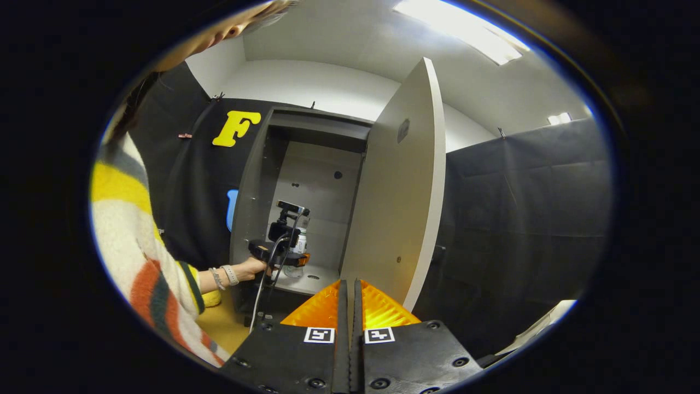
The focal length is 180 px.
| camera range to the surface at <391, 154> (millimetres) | 259 |
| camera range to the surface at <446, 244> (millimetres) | 860 |
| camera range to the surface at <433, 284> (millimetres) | 826 |
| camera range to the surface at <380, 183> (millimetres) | 288 |
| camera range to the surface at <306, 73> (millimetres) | 1079 |
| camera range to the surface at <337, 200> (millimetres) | 734 |
